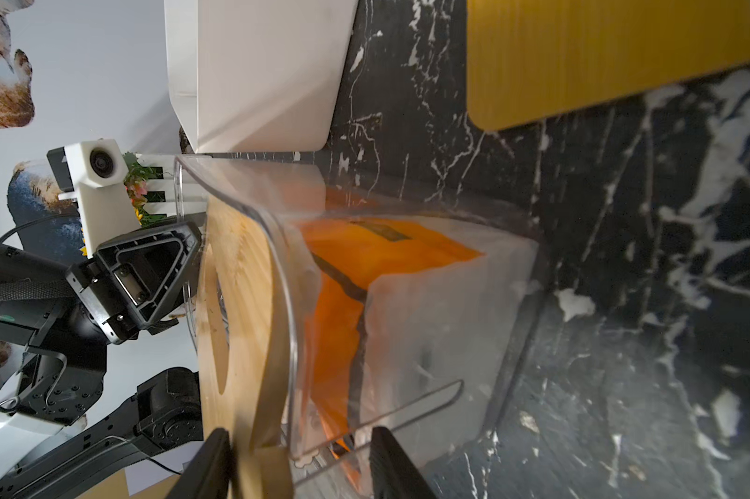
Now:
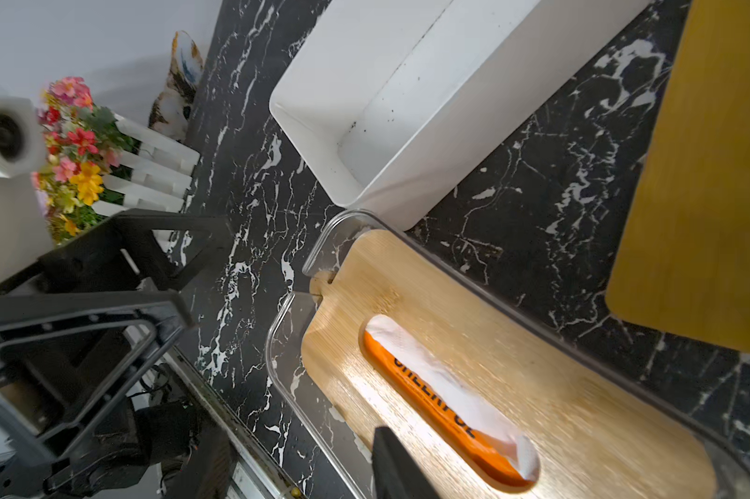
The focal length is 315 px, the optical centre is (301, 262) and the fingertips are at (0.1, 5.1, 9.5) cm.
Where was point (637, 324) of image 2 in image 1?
[512, 126]
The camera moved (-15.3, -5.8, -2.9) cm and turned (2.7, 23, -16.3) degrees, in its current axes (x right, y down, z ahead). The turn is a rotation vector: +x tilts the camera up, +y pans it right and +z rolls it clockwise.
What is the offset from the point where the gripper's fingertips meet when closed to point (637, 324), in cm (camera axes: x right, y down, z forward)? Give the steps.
Same point in image 1: (512, 126)
Lens distortion: small
Without the rotation = (512, 126) rotated by (-2.7, -23, 16.3) degrees = (382, 201)
Parallax in x = 382 - 637 = -255 px
Pixels from centre = 382 - 301 = 81 px
Depth = (focal length * move right - pixels from centre * move ahead) / parallax = (315 * (-15.3) - 81 * (-2.9)) / (-255) = (-4819.5 - (-234.9)) / (-255) = -4584.6 / (-255) = 18.0 cm
Right of the camera: about 19.3 cm
Down from the camera: about 3.3 cm
From the fingertips = (right, down, depth) - fingertips = (19.3, 3.3, 18.0) - (0.1, 5.1, 9.5) = (19.2, -1.8, 8.5) cm
Is that point where the fingertips would close? no
